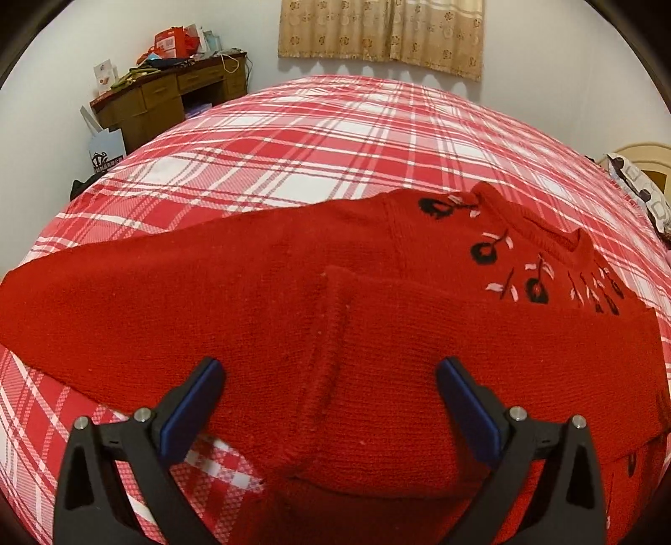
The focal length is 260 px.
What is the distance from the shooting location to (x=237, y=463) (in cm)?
8.0

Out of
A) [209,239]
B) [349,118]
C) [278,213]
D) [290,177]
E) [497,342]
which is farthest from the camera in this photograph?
[349,118]

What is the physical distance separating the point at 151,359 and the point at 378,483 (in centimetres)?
11.4

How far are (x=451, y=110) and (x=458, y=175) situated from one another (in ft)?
1.381

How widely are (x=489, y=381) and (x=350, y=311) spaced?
0.077 m

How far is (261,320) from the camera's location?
0.117m

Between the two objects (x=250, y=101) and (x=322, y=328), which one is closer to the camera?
(x=322, y=328)

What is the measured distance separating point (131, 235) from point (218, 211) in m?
0.078

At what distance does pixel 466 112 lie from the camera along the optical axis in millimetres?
478

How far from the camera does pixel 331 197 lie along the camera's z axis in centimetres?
19.0

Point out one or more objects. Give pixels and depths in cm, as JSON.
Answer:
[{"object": "red sweater", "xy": [294, 294], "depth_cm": 12.7}]

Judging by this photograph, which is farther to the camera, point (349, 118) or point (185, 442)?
point (349, 118)

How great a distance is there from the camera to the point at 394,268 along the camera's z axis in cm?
13.9

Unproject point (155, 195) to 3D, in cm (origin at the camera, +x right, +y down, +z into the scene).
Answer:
(-16.0, -8.3, 18.9)

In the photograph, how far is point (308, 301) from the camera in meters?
0.125

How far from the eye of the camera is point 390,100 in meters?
0.457

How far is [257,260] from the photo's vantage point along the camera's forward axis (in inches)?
5.54

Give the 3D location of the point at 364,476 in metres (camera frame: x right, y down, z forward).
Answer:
(0.013, 0.069, 0.073)
